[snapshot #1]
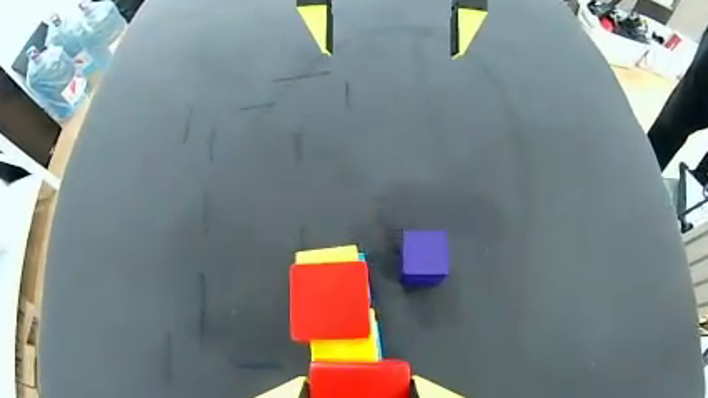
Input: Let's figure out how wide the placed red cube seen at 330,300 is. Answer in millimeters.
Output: 30
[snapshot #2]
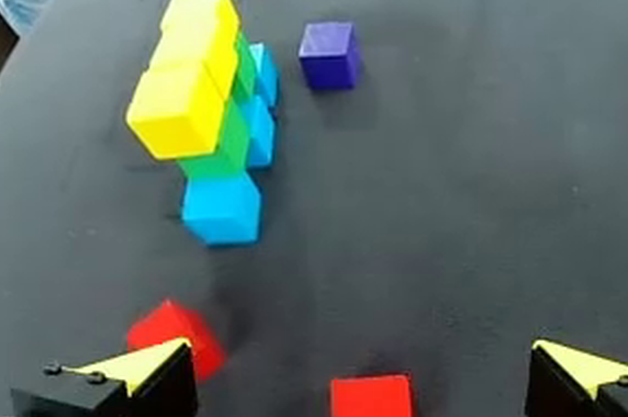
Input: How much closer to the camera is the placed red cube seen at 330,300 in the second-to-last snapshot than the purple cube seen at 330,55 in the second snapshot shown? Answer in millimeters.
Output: 135
